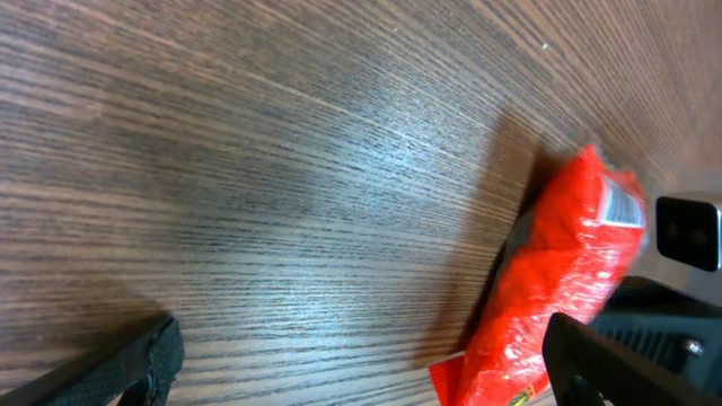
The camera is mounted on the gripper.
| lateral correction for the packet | right |
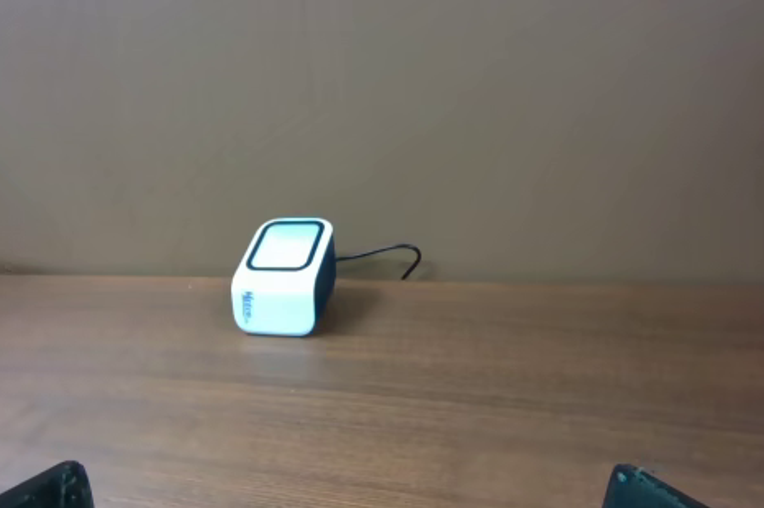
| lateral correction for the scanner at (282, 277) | left |
